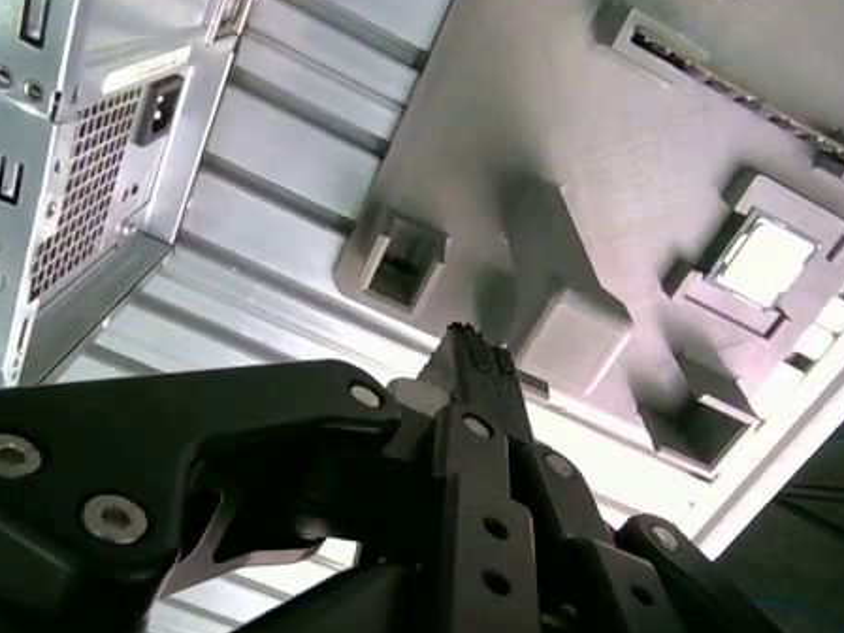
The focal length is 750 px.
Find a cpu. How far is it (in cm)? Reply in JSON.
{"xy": [765, 259], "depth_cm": 33.1}
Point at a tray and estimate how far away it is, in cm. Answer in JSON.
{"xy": [511, 129], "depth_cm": 31.9}
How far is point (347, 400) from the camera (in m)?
0.114
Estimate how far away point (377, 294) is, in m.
0.322
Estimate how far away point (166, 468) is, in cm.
8.3
